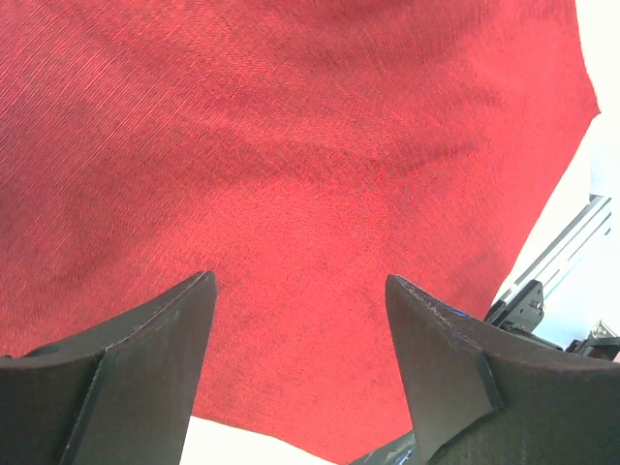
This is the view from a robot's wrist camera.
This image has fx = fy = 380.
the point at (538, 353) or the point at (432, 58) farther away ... the point at (432, 58)
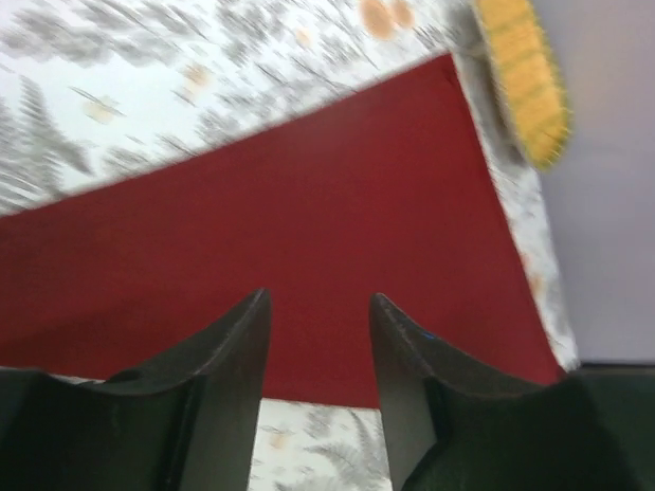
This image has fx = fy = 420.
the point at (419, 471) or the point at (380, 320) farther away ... the point at (380, 320)
